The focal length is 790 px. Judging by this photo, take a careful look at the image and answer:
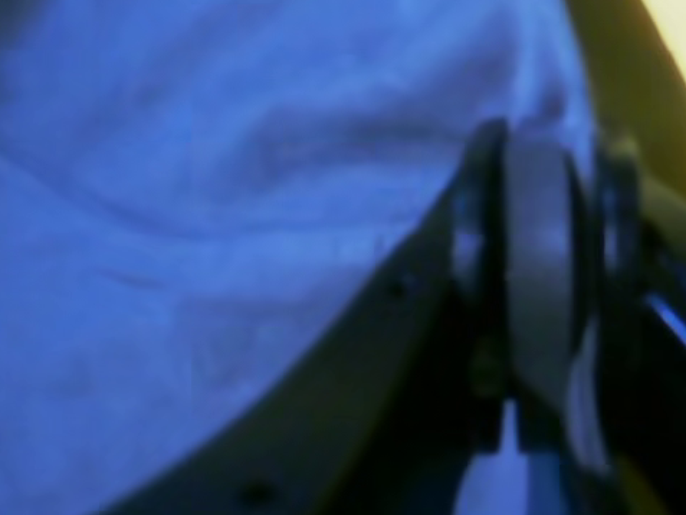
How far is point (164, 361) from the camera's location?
7.14 inches

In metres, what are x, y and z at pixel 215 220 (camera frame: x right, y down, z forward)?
(-0.025, -0.008, 0.178)

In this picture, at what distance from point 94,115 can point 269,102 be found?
0.044 meters

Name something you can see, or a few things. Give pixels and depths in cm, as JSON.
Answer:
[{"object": "T-shirt", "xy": [71, 187], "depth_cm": 19.5}]

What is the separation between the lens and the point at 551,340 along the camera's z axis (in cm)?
9.1

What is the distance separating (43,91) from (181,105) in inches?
1.42

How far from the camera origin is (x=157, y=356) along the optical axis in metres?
0.182

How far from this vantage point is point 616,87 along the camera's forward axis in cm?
14.9

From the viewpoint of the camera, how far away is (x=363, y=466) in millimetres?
66

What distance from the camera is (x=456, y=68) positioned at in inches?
5.91

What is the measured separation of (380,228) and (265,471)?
99 millimetres

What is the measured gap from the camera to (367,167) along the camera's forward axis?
161 millimetres

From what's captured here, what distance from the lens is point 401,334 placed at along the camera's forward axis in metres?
0.080

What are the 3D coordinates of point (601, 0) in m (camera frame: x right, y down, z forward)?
(0.052, -0.053, 0.151)
